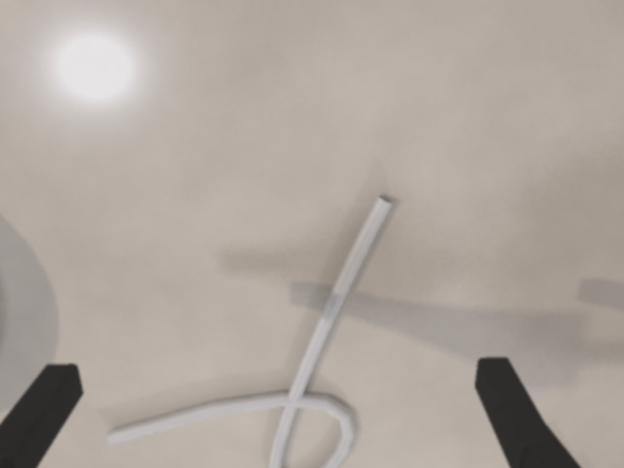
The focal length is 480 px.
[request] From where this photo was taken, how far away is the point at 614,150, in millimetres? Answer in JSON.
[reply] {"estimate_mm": 179}
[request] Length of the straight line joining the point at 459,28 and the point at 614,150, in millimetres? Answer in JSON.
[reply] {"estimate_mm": 78}
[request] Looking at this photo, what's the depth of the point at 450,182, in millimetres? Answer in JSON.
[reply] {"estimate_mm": 185}
